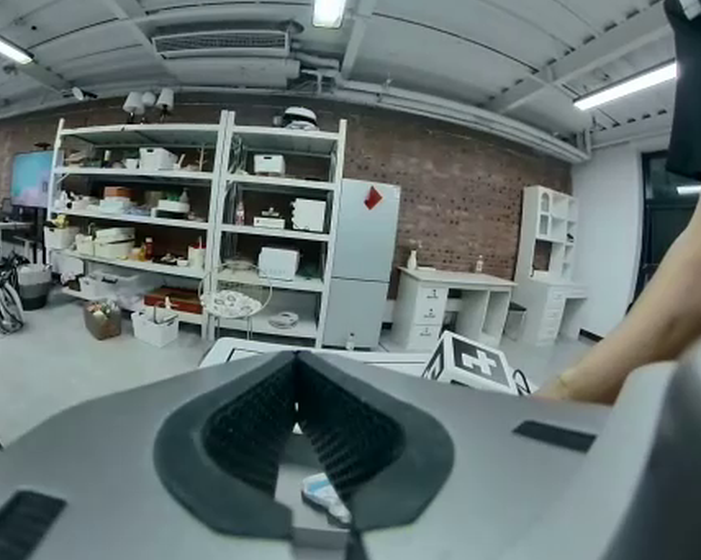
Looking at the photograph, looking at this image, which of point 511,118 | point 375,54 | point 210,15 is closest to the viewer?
point 210,15

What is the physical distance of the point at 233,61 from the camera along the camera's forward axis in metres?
1.523

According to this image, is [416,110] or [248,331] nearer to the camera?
[248,331]

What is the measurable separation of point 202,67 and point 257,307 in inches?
92.49

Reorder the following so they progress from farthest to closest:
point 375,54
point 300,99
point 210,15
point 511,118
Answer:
point 511,118 > point 300,99 > point 375,54 > point 210,15

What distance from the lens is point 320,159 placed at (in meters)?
2.438

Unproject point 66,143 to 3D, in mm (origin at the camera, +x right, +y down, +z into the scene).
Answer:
(-3295, -1502, 1410)

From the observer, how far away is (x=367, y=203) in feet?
6.744

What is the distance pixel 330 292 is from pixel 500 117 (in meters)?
2.697

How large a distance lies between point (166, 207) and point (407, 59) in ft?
9.138

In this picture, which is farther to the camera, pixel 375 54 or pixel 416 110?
pixel 416 110

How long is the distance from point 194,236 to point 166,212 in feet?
1.853

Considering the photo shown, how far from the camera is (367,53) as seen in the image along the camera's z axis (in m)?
1.895

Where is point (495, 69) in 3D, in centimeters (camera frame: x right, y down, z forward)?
(166.2, -206.2, 194.2)

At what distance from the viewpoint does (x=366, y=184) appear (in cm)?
201.2

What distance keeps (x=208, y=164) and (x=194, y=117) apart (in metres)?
0.711

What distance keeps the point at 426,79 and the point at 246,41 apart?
2017 mm

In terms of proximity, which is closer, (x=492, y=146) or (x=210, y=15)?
(x=210, y=15)

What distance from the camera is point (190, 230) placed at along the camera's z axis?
224.2 cm

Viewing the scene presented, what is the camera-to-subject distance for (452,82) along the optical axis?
231.2cm

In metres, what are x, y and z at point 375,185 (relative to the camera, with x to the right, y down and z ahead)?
(0.236, -0.791, 2.033)

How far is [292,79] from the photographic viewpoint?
2010 mm

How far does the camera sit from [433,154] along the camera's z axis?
271.4cm
